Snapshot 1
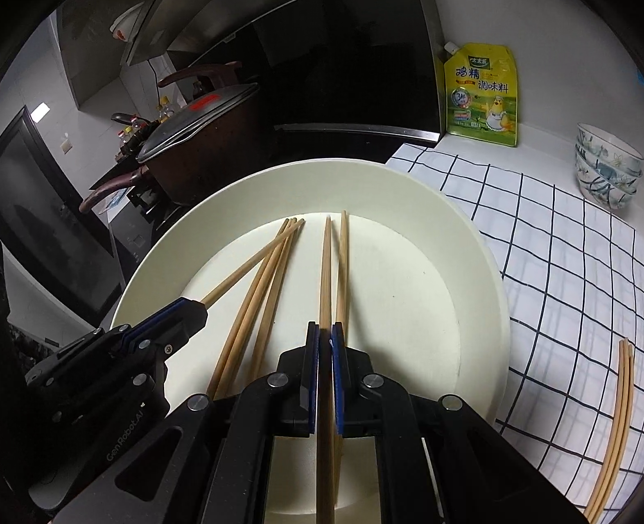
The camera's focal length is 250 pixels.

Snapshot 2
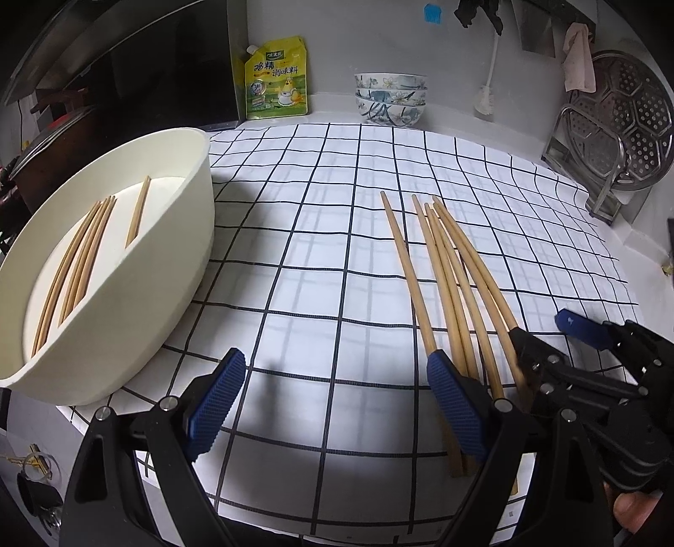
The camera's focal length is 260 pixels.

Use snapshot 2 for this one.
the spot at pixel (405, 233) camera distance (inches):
8.2
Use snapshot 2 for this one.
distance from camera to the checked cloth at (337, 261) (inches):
7.3
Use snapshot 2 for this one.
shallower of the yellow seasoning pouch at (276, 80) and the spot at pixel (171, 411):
spot at pixel (171, 411)
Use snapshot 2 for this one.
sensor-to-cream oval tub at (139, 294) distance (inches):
3.8
